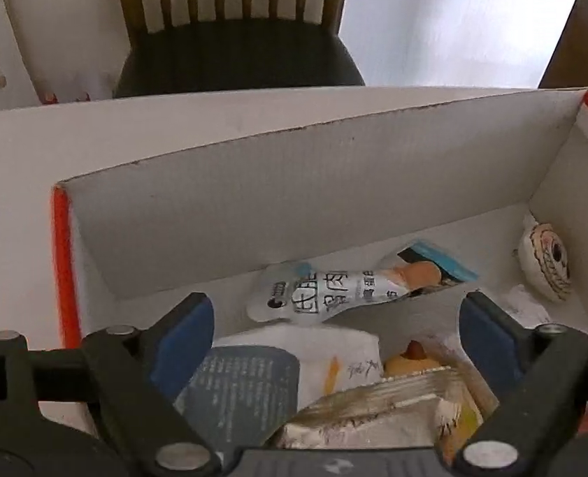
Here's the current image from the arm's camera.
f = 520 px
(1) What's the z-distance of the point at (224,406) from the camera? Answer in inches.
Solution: Around 8.1 inches.
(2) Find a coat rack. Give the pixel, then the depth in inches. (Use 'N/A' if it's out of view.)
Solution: N/A
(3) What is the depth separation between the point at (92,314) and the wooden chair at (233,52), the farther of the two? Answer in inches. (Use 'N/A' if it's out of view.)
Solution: Around 27.9 inches.
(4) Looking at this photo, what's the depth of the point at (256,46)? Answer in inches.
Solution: Around 36.5 inches.
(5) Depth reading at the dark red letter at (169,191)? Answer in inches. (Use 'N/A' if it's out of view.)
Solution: N/A
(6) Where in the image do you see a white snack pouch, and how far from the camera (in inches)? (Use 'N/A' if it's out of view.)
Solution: (343,287), 10.0 inches
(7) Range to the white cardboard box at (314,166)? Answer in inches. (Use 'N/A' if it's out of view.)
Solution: Around 9.5 inches.
